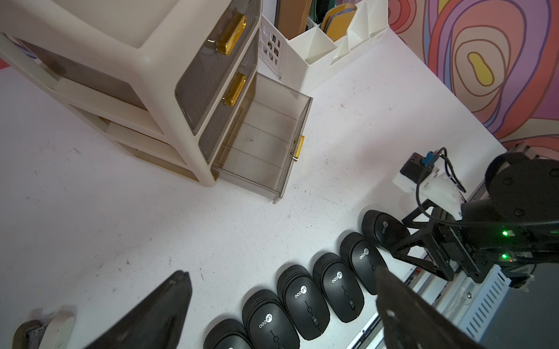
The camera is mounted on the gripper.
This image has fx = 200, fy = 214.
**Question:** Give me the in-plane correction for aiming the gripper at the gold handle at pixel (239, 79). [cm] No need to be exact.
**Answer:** left: 5 cm; up: 7 cm

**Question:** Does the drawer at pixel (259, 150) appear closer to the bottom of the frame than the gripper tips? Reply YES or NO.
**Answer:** NO

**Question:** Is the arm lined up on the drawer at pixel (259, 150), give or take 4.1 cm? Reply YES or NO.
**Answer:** NO

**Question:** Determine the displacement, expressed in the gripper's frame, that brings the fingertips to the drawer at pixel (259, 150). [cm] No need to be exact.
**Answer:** left: 4 cm; down: 5 cm; forward: 29 cm

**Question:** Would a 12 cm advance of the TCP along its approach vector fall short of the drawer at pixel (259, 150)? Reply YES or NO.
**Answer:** YES

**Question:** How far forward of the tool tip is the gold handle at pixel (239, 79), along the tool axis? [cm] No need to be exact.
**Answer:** ~22 cm

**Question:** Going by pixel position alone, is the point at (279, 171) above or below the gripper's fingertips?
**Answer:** above

